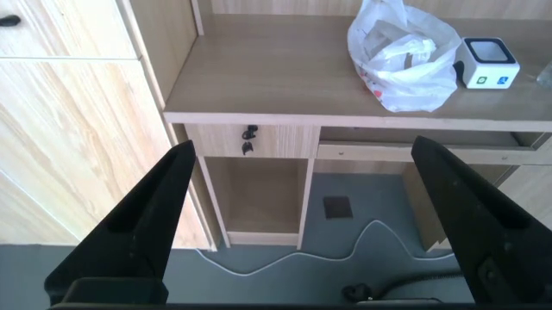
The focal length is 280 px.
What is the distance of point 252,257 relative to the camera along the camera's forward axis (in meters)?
1.007

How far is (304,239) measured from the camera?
3.436 feet

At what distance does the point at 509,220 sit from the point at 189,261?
40.98 inches

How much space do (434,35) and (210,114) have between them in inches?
19.57

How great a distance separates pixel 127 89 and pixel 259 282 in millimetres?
741

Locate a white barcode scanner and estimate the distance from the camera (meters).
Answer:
(488, 63), 0.568 meters

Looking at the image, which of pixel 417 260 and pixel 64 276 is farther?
pixel 417 260

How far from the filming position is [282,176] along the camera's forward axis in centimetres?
108.7

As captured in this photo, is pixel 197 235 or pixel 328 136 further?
pixel 197 235

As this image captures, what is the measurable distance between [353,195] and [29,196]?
3.477ft

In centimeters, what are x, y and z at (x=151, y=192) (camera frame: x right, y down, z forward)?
(-4.3, 1.1, 9.7)

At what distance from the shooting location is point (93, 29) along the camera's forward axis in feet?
1.353

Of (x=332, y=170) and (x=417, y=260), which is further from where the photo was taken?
(x=332, y=170)

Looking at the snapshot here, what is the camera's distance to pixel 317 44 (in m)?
0.699

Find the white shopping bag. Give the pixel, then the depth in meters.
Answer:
[403, 52], 0.483 meters

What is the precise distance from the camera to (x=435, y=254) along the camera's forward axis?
1.023 metres

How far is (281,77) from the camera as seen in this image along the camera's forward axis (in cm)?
60.5

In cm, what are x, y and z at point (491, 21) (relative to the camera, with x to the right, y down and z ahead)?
(61.0, -39.7, 79.8)

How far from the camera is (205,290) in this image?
93.5 centimetres
